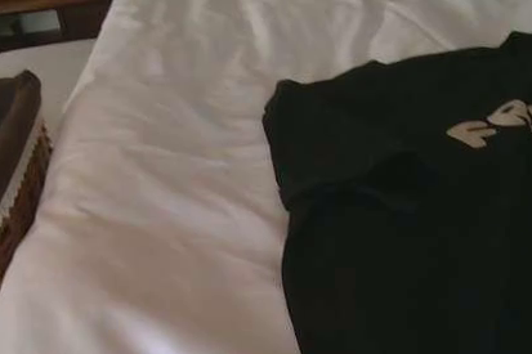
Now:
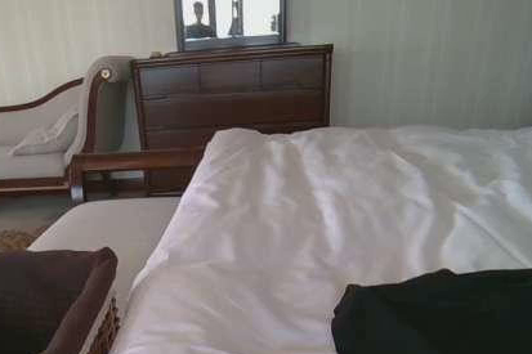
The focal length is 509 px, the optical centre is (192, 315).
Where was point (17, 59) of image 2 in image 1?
out of view
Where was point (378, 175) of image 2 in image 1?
out of view
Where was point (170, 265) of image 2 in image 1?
[98, 84]
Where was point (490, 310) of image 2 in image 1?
[412, 89]
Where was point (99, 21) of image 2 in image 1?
out of view
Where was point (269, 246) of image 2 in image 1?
[198, 59]
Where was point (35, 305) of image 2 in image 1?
out of view
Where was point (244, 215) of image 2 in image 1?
[169, 32]
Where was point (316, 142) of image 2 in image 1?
out of view
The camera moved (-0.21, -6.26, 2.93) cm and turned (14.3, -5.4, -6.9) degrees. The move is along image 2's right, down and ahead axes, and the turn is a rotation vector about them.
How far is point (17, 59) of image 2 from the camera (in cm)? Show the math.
Same point in image 1: out of view, so can't triangulate
Estimated depth: about 324.4 cm
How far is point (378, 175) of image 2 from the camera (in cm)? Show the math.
Same point in image 1: out of view, so can't triangulate
Estimated depth: about 99.3 cm
